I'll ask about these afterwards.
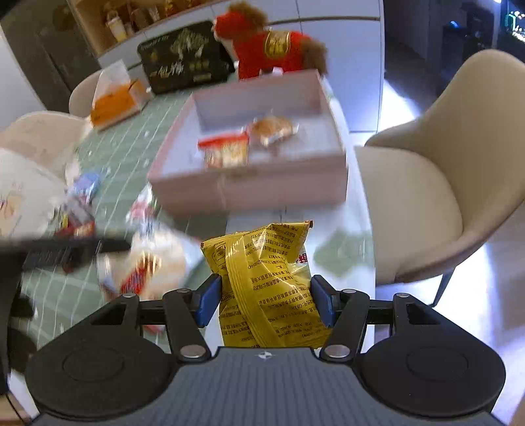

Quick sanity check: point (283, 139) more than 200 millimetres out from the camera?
yes
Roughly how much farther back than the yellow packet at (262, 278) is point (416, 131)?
518 millimetres
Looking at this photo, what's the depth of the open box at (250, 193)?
237 millimetres
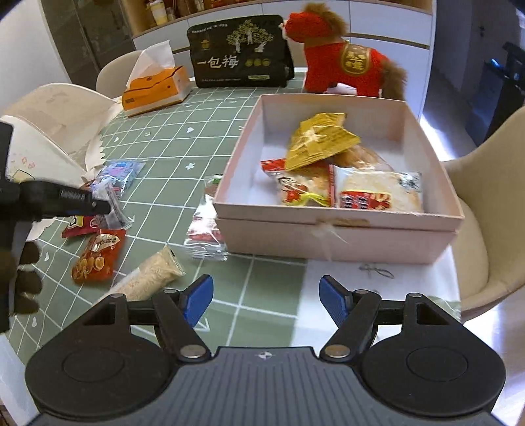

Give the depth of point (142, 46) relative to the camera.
1075 millimetres
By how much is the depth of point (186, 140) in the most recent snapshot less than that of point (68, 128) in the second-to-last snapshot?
187 millimetres
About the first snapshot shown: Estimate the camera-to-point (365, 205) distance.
228 millimetres
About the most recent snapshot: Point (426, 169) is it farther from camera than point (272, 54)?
no
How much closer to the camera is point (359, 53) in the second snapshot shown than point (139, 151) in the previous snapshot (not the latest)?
88 millimetres
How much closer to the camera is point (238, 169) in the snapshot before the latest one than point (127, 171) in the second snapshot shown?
113 millimetres
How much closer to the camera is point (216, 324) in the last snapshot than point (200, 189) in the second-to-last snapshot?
44 millimetres
